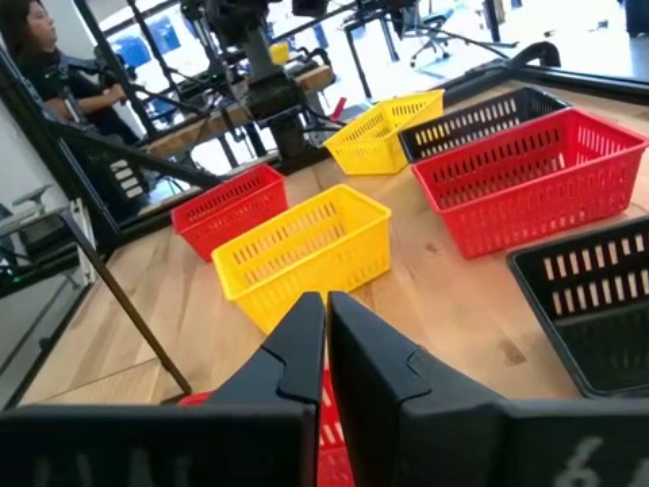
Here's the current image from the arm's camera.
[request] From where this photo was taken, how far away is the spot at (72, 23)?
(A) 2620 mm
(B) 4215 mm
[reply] (A) 2620 mm
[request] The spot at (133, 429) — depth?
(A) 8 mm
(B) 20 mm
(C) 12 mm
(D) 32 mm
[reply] (D) 32 mm
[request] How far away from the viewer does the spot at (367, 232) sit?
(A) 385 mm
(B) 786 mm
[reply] (A) 385 mm
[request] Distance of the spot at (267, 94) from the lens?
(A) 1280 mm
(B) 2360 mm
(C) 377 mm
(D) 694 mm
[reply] (D) 694 mm
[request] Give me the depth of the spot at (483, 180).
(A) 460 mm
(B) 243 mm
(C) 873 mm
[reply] (A) 460 mm
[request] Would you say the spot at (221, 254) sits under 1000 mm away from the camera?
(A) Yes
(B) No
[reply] (A) Yes
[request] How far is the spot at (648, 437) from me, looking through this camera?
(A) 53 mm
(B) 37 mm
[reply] (B) 37 mm
